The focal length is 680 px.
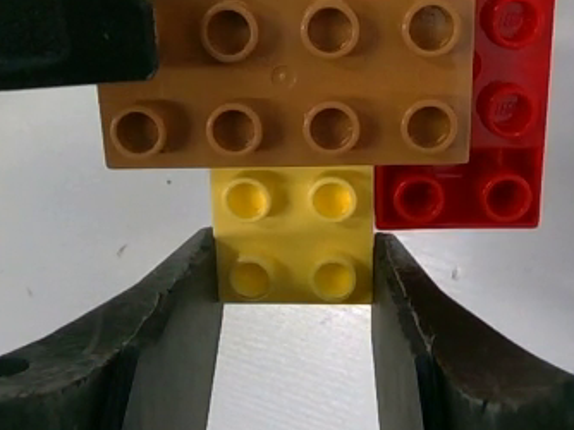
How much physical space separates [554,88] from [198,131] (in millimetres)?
156

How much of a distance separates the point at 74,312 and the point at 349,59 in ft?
0.818

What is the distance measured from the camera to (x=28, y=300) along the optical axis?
0.330 m

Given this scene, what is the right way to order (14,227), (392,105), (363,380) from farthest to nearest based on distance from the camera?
(14,227), (363,380), (392,105)

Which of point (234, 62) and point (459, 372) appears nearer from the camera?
point (459, 372)

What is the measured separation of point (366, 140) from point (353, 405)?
179 millimetres

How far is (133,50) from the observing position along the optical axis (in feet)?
0.308

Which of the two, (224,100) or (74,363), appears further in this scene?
(224,100)

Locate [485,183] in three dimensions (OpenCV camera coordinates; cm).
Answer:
(3.7, -0.6, 12.6)

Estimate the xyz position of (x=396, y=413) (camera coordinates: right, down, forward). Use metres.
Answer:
(0.015, 0.026, 0.091)

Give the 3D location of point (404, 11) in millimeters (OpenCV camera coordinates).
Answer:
(18, -31, 102)

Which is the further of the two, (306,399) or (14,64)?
(306,399)

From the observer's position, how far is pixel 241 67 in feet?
0.351

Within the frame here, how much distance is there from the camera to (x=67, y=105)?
310mm

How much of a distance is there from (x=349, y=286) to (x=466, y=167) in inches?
1.25

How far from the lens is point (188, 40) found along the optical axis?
107 millimetres

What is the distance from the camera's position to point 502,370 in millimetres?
75

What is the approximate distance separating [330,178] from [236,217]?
0.020m

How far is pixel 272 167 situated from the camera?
0.124 meters

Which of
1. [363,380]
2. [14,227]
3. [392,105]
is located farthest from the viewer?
[14,227]

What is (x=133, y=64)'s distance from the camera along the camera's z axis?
0.095 meters

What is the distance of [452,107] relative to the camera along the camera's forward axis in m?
0.105

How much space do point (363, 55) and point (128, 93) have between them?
3.9 centimetres
